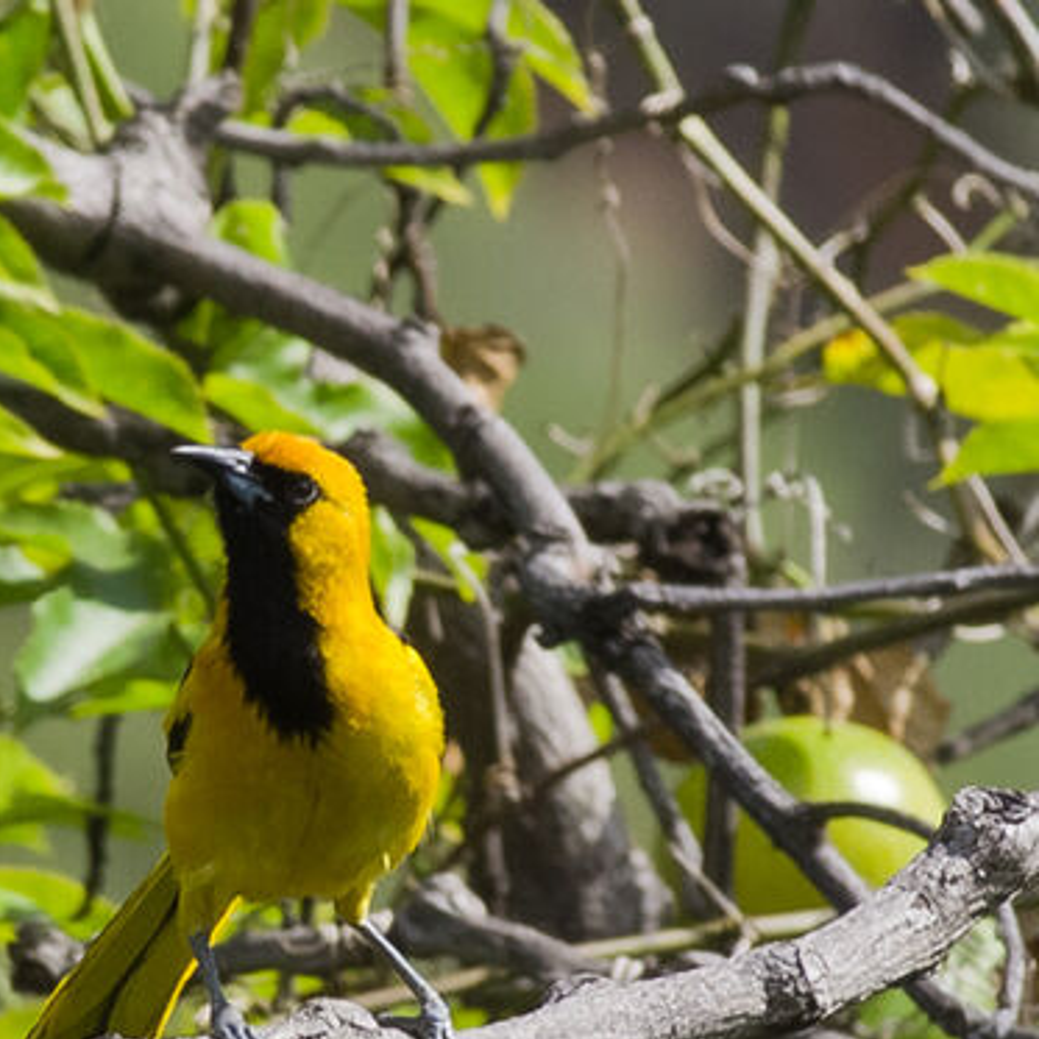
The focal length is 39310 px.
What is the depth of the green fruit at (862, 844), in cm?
890.8
